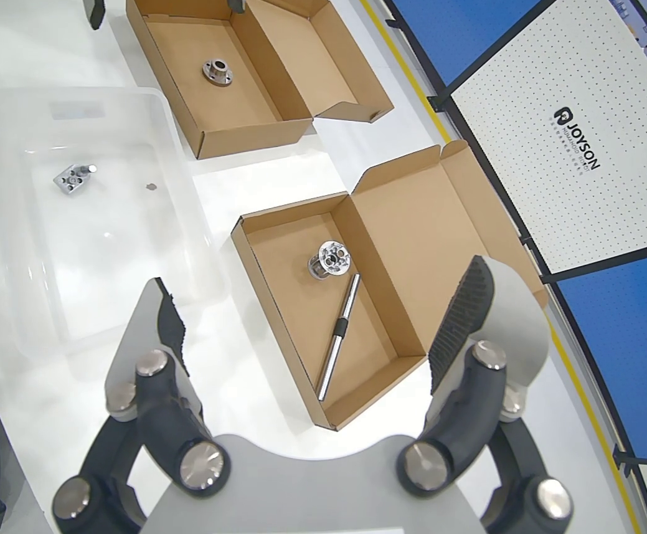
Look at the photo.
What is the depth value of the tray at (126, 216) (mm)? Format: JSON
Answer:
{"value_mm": 397}
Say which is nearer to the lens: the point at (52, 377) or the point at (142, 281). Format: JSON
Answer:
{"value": "point at (52, 377)"}
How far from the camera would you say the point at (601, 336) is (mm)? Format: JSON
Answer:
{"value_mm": 1679}
